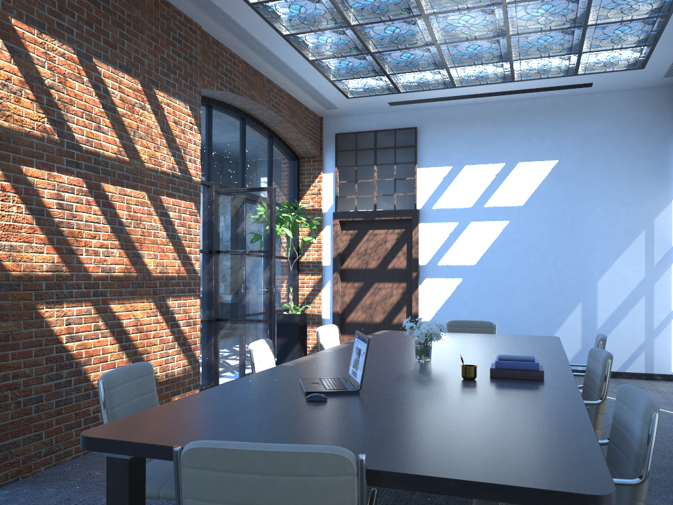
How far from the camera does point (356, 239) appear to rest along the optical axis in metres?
9.39

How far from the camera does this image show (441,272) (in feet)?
29.2

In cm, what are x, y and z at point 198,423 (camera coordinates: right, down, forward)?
(-54, 58, 230)

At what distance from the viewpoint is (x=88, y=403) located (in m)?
4.56

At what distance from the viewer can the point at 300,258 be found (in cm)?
959

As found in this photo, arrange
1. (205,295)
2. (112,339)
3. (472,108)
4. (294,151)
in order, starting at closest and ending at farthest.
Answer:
(112,339), (205,295), (472,108), (294,151)

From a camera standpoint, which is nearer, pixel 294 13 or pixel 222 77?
pixel 294 13

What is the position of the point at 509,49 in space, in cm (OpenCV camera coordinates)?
(198, -259, 668)

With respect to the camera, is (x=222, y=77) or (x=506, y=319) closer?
(x=222, y=77)

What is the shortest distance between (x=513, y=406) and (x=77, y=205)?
3.50 meters

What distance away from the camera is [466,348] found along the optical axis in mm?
4785

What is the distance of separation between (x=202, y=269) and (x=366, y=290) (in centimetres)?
315

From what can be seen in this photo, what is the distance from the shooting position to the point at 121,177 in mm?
4920

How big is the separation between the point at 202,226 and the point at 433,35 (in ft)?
11.2

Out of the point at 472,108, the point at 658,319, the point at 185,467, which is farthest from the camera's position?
the point at 472,108

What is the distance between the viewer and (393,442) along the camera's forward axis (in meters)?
2.04

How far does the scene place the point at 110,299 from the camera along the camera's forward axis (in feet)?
15.7

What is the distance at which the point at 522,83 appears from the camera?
307 inches

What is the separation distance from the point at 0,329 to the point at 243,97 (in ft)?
13.9

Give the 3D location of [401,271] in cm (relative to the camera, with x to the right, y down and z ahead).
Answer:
(102, -6, 915)

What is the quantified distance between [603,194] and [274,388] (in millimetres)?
6772

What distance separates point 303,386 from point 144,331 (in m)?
2.73

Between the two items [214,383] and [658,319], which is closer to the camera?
[214,383]
